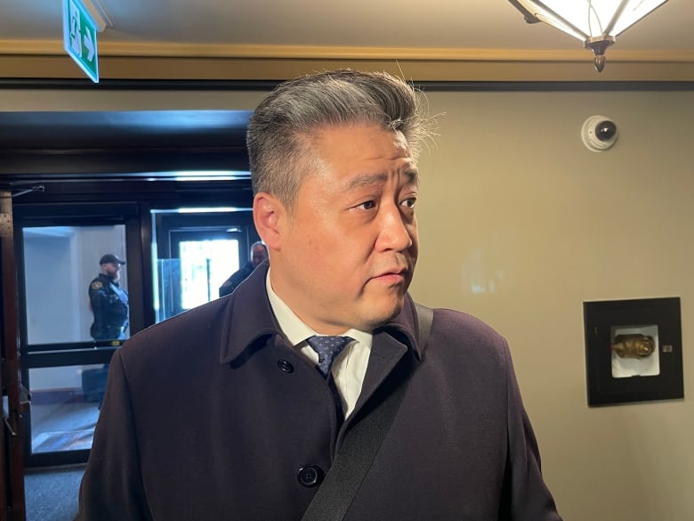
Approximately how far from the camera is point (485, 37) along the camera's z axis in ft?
6.21

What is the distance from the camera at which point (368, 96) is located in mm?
845

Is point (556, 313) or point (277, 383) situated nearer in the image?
point (277, 383)

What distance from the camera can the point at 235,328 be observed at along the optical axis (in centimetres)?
92

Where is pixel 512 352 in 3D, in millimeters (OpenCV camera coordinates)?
(664, 369, 2074)

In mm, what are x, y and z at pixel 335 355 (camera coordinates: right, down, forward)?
(-20, 170, 923)

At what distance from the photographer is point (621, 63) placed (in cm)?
210

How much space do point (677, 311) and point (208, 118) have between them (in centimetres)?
213

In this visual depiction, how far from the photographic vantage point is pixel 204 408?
90 centimetres

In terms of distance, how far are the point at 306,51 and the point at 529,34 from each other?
2.67 feet

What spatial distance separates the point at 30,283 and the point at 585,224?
3.57 meters

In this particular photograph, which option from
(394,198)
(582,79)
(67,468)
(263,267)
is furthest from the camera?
(67,468)

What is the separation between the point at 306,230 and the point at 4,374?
2248mm

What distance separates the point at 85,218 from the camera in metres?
3.41

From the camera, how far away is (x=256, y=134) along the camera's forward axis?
3.05 feet

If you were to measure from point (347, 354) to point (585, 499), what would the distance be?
174 cm

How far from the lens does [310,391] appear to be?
876 mm

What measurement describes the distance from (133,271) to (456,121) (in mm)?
2304

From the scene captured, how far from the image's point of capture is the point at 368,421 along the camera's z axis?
2.90 ft

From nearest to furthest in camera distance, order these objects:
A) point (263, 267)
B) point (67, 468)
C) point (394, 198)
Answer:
point (394, 198), point (263, 267), point (67, 468)

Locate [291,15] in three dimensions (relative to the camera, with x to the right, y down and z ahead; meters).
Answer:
(-0.18, -0.79, 1.67)

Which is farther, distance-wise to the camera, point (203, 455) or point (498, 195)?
point (498, 195)

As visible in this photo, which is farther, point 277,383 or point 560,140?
point 560,140
